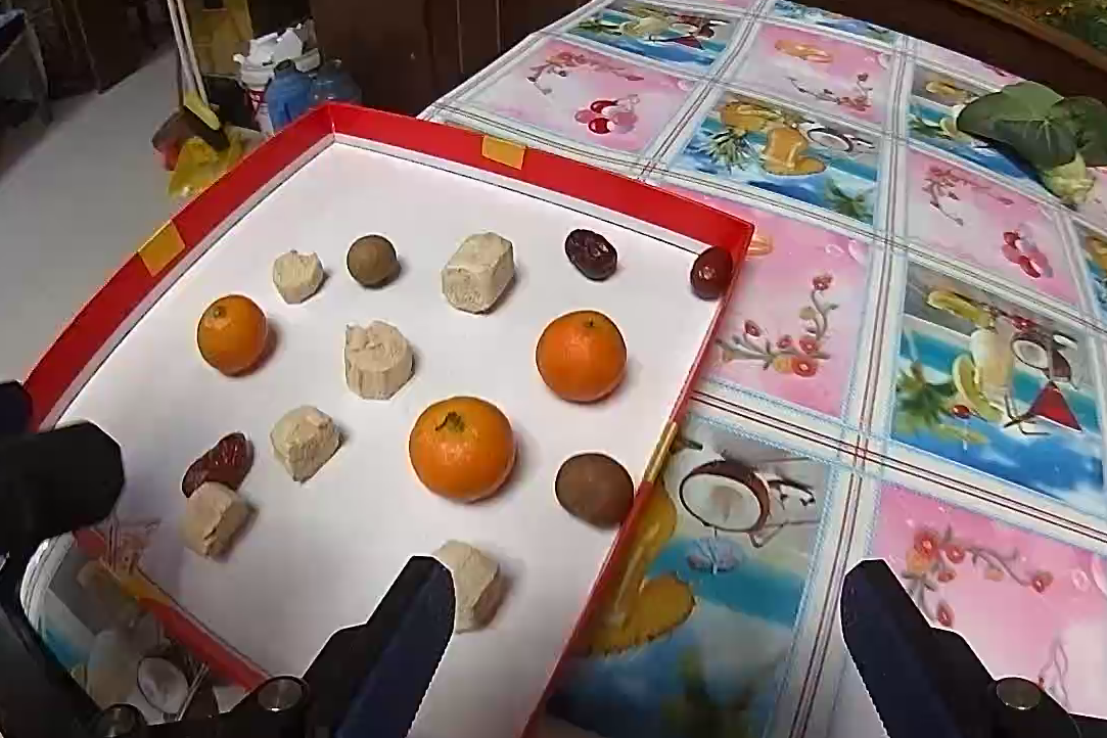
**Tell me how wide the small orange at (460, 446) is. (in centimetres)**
4 centimetres

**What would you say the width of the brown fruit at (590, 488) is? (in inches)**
1 inch

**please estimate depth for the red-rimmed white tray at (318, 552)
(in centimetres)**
19 centimetres

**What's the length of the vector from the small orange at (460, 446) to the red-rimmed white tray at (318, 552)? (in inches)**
3 inches

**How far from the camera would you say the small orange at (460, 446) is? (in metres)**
0.20 metres

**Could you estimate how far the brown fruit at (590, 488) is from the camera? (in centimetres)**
21 centimetres

